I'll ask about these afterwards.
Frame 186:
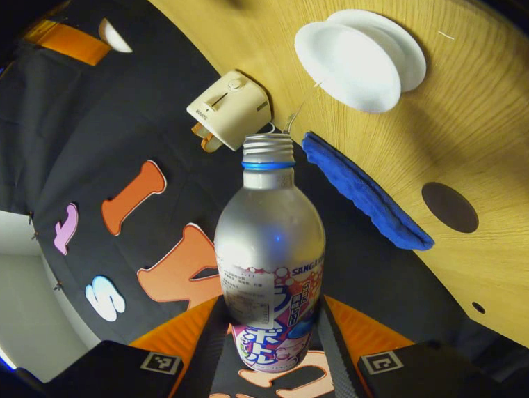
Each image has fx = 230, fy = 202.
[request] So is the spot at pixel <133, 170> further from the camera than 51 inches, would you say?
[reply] Nope
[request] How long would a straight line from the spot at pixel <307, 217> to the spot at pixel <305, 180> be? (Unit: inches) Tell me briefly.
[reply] About 19.8 inches.
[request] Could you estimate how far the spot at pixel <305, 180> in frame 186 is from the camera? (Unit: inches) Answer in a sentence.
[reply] The camera is 23.2 inches from the spot at pixel <305, 180> in frame 186.
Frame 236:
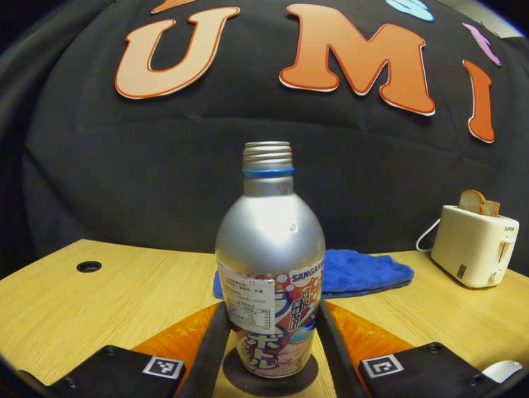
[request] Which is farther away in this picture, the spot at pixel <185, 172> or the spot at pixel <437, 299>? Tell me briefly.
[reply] The spot at pixel <185, 172> is farther.
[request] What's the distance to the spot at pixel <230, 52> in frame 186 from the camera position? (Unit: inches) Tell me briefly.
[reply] It's roughly 15.2 inches from the lens.
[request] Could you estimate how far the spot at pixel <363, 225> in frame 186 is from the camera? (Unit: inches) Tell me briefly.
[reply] 20.4 inches or so.
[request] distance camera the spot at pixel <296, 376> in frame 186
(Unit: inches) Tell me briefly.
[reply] Looks like 17.6 inches.
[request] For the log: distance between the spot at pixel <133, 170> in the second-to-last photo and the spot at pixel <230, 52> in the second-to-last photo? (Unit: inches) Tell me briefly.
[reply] That's roughly 21.2 inches.
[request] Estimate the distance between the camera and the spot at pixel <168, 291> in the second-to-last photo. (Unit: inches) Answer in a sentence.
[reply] The spot at pixel <168, 291> in the second-to-last photo sits about 22.2 inches away.
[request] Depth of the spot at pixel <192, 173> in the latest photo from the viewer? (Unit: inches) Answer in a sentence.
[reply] The camera is 15.8 inches from the spot at pixel <192, 173> in the latest photo.
